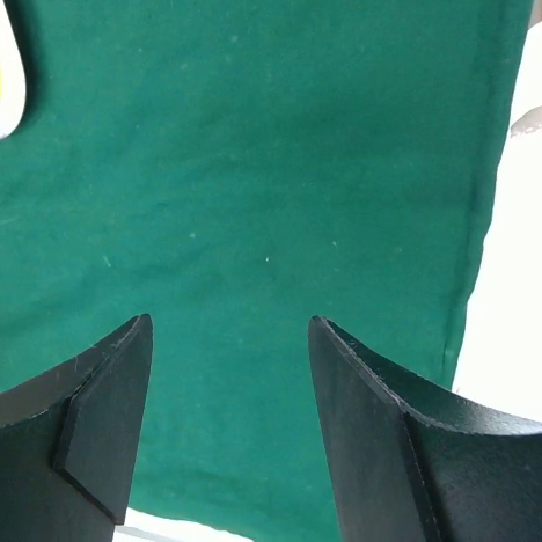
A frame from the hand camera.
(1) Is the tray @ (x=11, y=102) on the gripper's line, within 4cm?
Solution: No.
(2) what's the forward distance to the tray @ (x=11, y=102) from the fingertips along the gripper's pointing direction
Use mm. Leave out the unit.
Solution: 110
